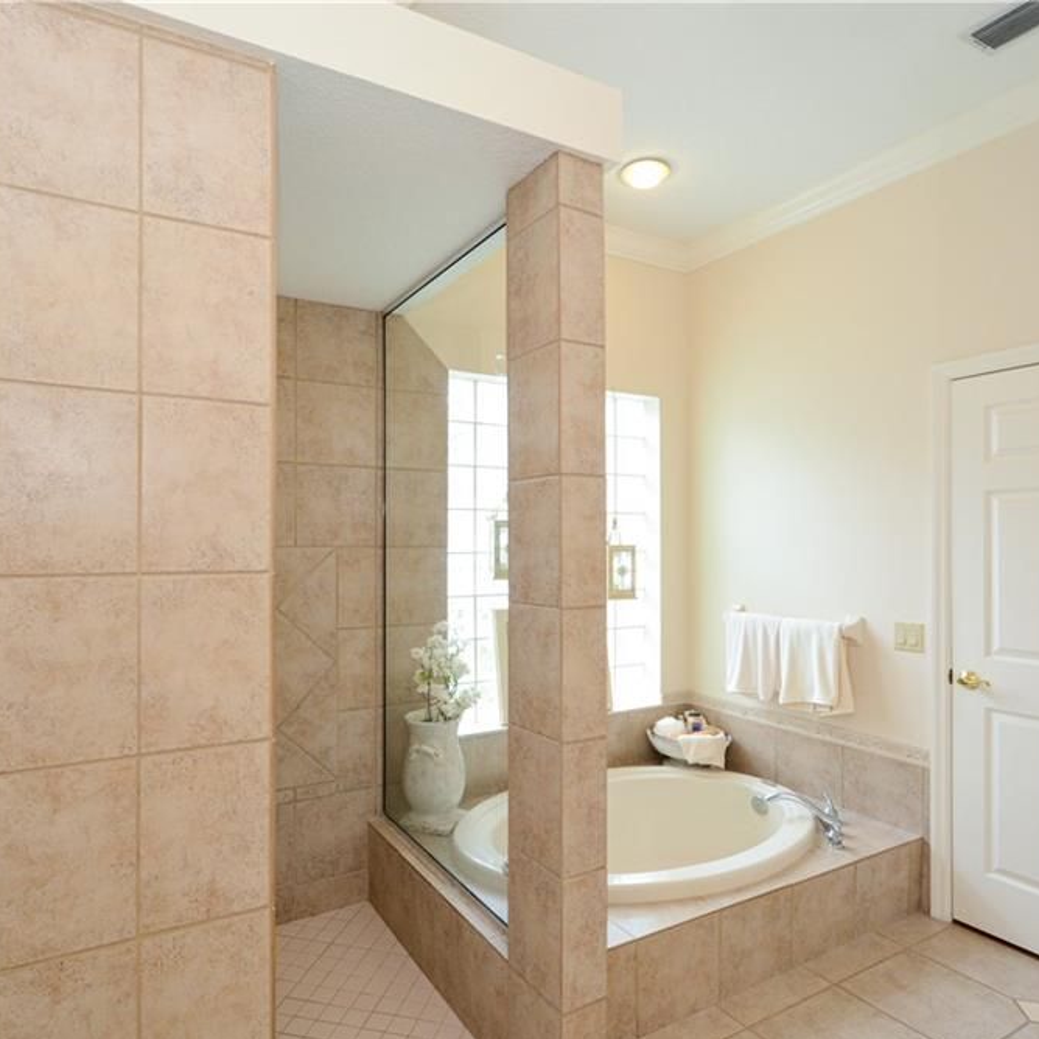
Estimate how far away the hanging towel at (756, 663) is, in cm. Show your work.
Endpoints: (753, 612), (753, 700)
True size: about 37.4 cm
Size in the image = 700 - 612 = 88 px
Focal length: about 700 px
Depth = focal length * true size / size in the image = 700 * 37.4 / 88 = 297.5 cm
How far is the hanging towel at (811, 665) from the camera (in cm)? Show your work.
Endpoints: (816, 620), (816, 710)
True size: about 36.0 cm
Size in the image = 710 - 620 = 90 px
Depth = focal length * true size / size in the image = 700 * 36.0 / 90 = 280.0 cm
